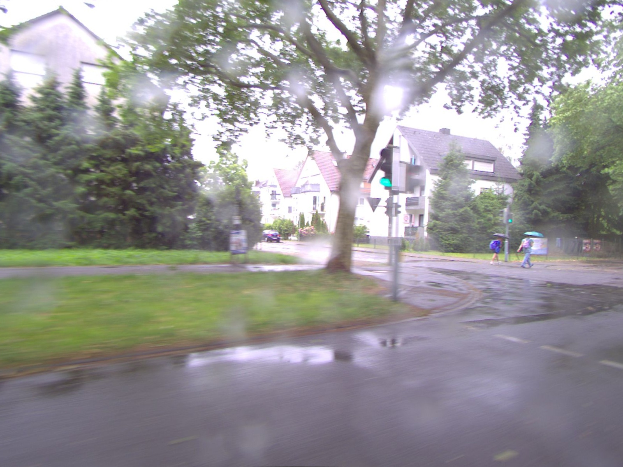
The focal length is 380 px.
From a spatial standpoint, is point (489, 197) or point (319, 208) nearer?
point (489, 197)

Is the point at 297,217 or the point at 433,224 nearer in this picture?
the point at 433,224

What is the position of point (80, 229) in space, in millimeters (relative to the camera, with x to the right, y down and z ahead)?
(-12430, -222, 20169)

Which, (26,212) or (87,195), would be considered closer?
(26,212)

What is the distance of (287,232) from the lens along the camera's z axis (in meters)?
51.4

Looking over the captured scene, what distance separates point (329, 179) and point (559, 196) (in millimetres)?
27019

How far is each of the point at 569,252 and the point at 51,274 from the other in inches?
1444

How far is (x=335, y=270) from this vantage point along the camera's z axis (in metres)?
10.5

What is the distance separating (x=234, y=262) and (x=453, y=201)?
24.7 m

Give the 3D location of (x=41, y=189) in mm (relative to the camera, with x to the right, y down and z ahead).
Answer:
(-13608, -2134, 18833)

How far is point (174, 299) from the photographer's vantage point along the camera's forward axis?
6636 millimetres

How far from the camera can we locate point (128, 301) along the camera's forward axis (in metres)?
6.25

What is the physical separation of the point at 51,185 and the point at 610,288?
77.2ft

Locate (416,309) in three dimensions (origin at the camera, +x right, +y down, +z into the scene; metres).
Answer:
(1.97, 1.38, 7.31)

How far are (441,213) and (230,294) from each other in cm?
2870

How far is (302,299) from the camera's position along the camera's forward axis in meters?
7.15

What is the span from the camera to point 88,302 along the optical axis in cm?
601

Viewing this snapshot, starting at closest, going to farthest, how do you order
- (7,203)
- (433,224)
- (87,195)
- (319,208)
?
(7,203) < (87,195) < (433,224) < (319,208)

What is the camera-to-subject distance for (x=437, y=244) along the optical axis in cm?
3311

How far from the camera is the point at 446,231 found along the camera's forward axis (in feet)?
108

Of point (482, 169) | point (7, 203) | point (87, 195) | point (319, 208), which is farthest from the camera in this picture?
point (319, 208)

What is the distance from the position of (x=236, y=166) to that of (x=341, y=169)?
2863 centimetres

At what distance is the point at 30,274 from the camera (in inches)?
328
